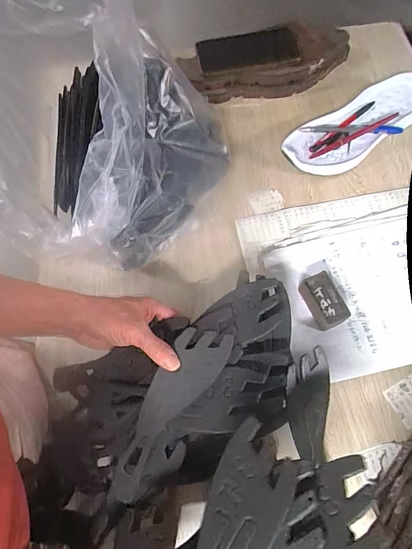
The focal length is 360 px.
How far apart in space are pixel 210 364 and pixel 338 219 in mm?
306

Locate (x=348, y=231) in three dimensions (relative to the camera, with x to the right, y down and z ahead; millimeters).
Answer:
(208, -62, 521)

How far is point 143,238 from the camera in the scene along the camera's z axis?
1.494 ft

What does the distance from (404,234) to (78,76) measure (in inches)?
20.29

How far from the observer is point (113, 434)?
0.404m

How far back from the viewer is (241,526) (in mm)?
265

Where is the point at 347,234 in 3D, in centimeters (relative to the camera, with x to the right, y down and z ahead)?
(20.6, -5.8, 51.9)

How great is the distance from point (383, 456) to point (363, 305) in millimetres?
185

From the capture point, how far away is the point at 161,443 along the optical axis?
14.77 inches

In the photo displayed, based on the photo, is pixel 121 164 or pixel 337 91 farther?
pixel 337 91

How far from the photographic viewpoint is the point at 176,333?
414 millimetres

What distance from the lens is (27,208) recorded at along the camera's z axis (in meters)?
0.404

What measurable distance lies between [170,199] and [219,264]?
0.446 ft

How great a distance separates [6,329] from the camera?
0.350 m

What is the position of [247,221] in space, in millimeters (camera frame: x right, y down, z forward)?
(62, -80, 540)

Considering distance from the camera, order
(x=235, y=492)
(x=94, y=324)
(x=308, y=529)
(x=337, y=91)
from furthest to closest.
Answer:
(x=337, y=91)
(x=94, y=324)
(x=235, y=492)
(x=308, y=529)

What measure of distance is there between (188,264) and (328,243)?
0.205 metres

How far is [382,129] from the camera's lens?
1.793 feet

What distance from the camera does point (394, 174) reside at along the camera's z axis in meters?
0.564

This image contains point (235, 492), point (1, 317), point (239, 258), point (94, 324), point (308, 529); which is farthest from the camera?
point (239, 258)

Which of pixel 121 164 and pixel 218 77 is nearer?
pixel 121 164

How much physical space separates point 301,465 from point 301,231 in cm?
33.3

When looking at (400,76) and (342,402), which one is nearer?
(342,402)
